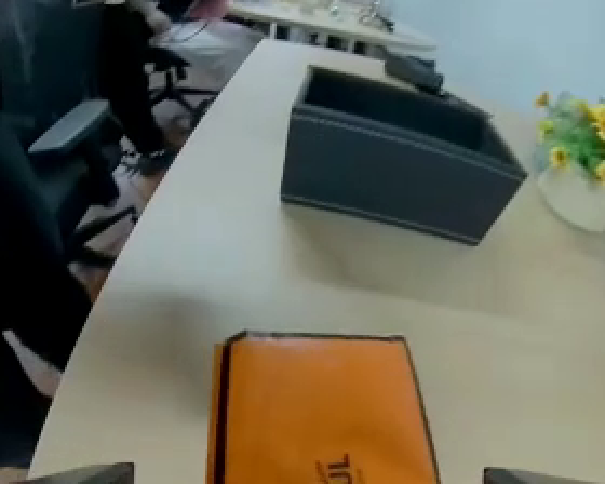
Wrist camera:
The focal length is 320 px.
Estimate how far from the lens pixel <191, 158> is. I need it in mm. Digits only.
346
Which is nearer to the camera, would you say: pixel <586, 318> or pixel <238, 33>?
pixel <586, 318>
Need to know if pixel <273, 418> is further from the camera than pixel <565, 454>. Return a boolean.
False
